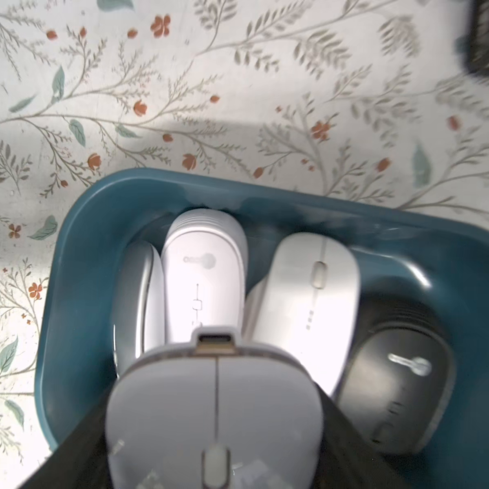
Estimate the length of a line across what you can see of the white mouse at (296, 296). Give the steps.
Physical size ≈ 5.8 cm
Edges: (265, 278), (353, 330)
Apparent size = √((353 - 265)² + (330 - 278)²) = 102 px
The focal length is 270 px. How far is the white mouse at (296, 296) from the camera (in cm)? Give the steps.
Depth = focal length × physical size / apparent size = 270 × 5.8 / 102 = 15.4 cm
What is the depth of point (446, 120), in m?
0.181
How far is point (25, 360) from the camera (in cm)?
22.1
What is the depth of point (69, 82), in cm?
21.6
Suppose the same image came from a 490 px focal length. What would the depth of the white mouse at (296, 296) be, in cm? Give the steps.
Depth = focal length × physical size / apparent size = 490 × 5.8 / 102 = 27.9 cm
